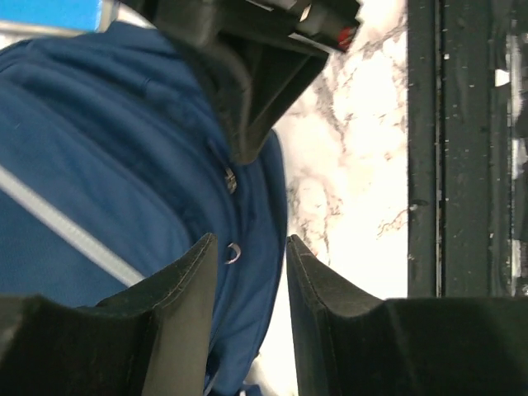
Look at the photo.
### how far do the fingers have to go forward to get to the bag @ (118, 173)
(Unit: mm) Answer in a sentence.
Moving straight along its axis, the tool tip reaches the level of the bag after 65 mm.

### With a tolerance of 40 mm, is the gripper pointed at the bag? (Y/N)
N

